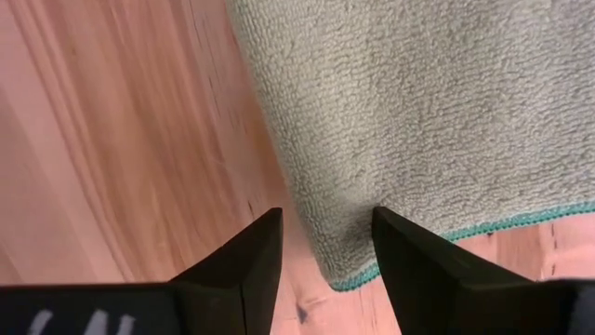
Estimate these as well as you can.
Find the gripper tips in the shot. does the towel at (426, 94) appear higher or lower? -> Higher.
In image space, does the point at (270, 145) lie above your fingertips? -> Yes.
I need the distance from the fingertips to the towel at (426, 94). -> Approx. 5.6 cm.
